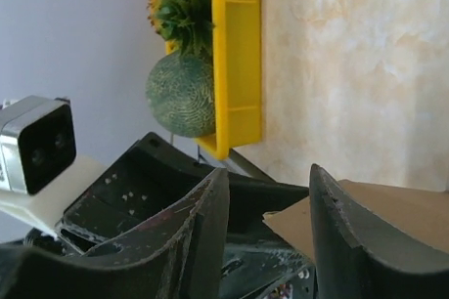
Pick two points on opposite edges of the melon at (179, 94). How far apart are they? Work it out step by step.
Physical size ~ 10.6 cm
Edges: (177, 51), (182, 136)
Apparent size = sqrt((182 - 177)**2 + (136 - 51)**2) = 85 px
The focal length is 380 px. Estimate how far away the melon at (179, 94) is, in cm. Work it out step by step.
Distance = focal length * physical size / apparent size = 380 * 10.6 / 85 = 47.4 cm
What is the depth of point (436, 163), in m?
0.26
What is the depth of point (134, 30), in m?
0.64
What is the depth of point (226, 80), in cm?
43.6
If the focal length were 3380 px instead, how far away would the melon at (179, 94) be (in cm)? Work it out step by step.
Distance = focal length * physical size / apparent size = 3380 * 10.6 / 85 = 421.5 cm
